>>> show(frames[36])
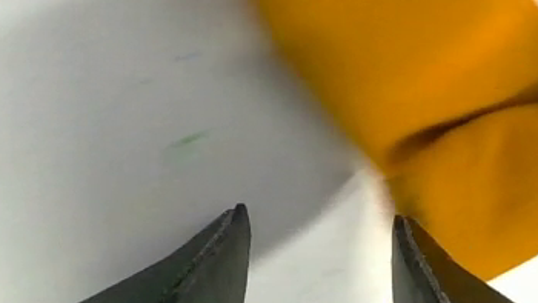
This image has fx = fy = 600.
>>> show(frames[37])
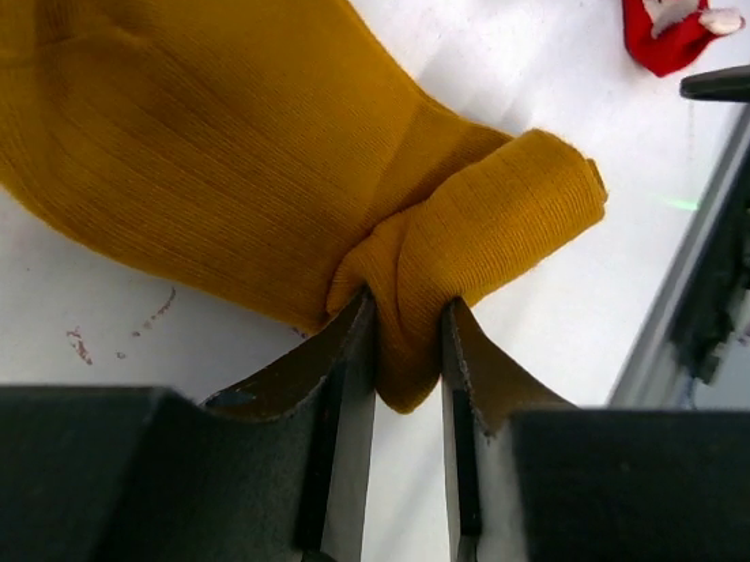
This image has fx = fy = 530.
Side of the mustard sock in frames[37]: left.
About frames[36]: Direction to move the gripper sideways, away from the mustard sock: left.
